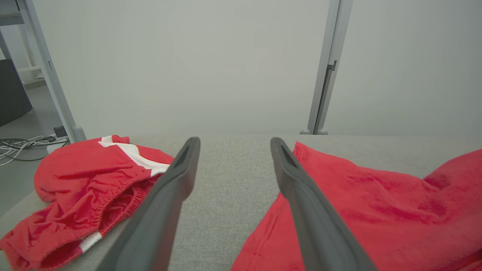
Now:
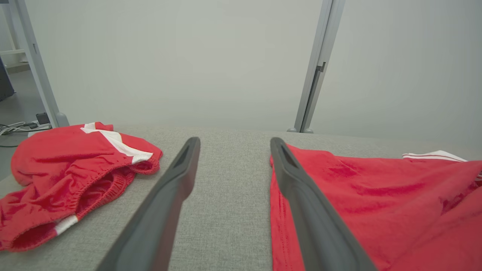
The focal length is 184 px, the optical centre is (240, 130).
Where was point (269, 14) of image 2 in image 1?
[276, 16]
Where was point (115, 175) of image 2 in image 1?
[135, 189]
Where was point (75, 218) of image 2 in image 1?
[99, 235]
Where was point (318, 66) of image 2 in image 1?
[328, 65]
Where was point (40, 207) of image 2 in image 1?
[64, 226]
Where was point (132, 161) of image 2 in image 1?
[151, 174]
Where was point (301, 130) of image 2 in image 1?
[314, 131]
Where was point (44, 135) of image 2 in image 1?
[64, 151]
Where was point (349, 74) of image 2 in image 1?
[362, 71]
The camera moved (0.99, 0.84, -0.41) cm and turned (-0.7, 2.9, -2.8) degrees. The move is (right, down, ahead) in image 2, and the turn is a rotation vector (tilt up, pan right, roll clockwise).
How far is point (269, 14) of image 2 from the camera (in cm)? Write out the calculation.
In image 1: (276, 16)
Lens distortion: small
With the camera's turn undone = (276, 16) rotated by (0.7, -2.9, 2.8) degrees = (272, 16)
Disparity in x = 272 - 269 = 3 px, too small to triangulate
Estimated depth ≈ 57.7 cm
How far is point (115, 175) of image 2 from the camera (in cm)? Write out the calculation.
In image 1: (135, 189)
Lens distortion: small
With the camera's turn undone = (135, 189) rotated by (0.7, -2.9, 2.8) degrees = (120, 183)
Disparity in y = 183 - 175 = 8 px, too small to triangulate
Estimated depth ≈ 24.0 cm
